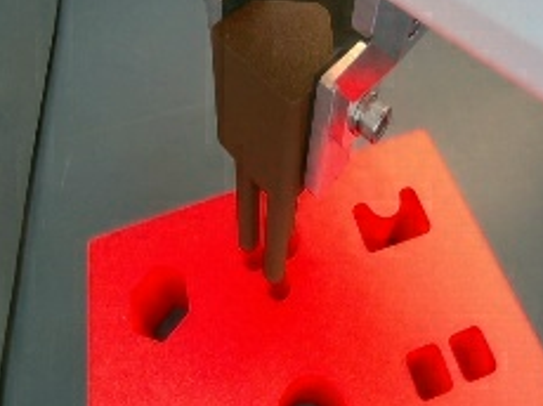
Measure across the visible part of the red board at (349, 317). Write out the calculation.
Physical size: about 23.6 cm
Edges: (90, 317), (525, 317)
Apparent size = 525 - 90 = 435 px
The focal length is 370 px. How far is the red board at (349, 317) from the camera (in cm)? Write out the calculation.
Distance = focal length * physical size / apparent size = 370 * 23.6 / 435 = 20.1 cm
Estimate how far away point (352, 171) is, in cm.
24.0
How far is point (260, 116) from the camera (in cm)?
12.5
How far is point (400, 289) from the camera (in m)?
0.204
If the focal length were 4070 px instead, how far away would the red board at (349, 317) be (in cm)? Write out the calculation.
Distance = focal length * physical size / apparent size = 4070 * 23.6 / 435 = 220.8 cm
